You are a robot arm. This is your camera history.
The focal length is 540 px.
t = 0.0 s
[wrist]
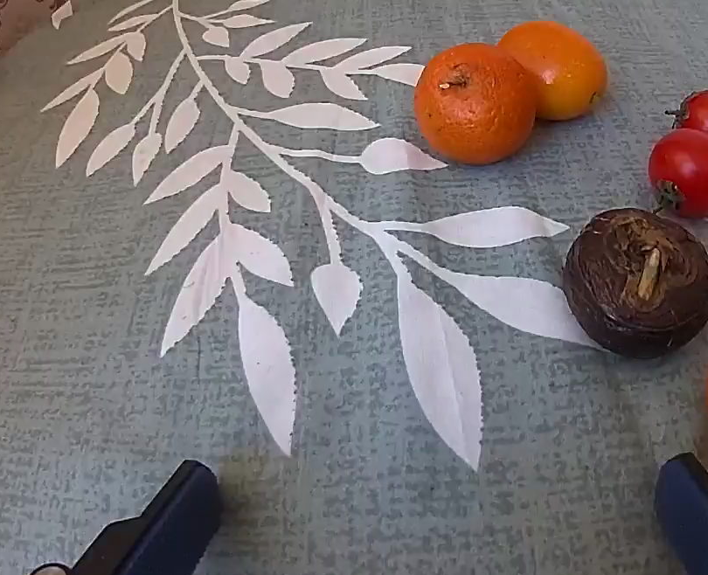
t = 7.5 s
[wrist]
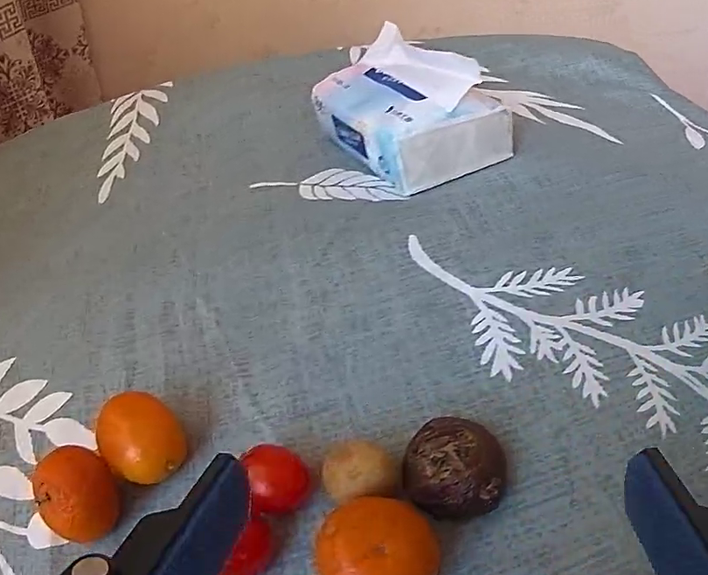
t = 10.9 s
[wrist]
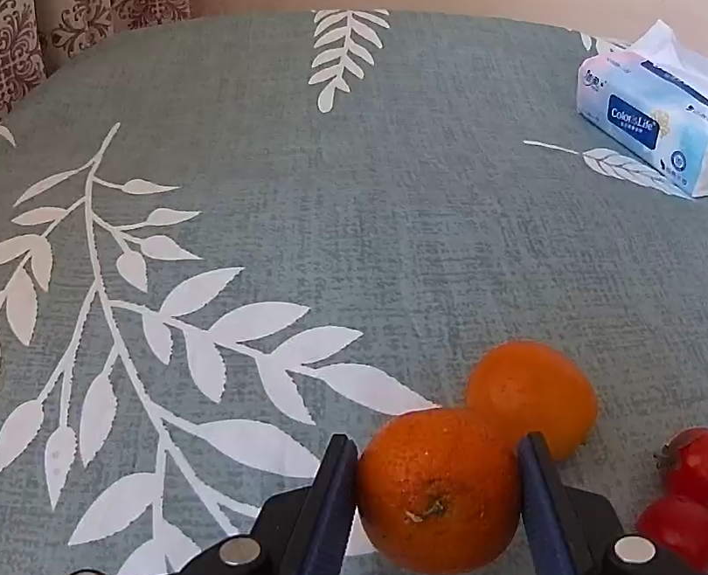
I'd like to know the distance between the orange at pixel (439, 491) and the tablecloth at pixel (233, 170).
0.223 m.
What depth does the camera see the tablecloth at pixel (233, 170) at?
0.280 m.
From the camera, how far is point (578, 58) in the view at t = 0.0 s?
0.160 m.
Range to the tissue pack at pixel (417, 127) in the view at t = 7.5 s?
0.311 m.
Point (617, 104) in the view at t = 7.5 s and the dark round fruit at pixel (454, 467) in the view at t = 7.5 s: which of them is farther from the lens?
Point (617, 104) in the view at t = 7.5 s.
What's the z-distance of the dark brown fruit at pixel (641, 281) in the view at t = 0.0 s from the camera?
0.107 m.
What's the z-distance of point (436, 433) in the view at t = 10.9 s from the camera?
0.109 m.
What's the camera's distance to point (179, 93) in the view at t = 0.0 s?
0.225 m.
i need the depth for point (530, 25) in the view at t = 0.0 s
0.169 m.
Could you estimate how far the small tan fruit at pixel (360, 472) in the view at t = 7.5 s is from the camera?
0.177 m.
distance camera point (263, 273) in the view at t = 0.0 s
0.153 m.
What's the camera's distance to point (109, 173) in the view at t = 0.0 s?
0.197 m.
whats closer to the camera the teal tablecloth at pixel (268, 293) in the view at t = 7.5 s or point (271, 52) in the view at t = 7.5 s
The teal tablecloth at pixel (268, 293) in the view at t = 7.5 s.
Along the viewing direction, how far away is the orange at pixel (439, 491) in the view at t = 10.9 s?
0.100 m.
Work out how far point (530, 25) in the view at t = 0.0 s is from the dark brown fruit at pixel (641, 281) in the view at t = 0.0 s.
0.112 m.
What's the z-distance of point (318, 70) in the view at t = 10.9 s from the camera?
0.377 m.
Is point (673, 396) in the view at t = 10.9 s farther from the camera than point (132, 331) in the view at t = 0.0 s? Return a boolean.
True
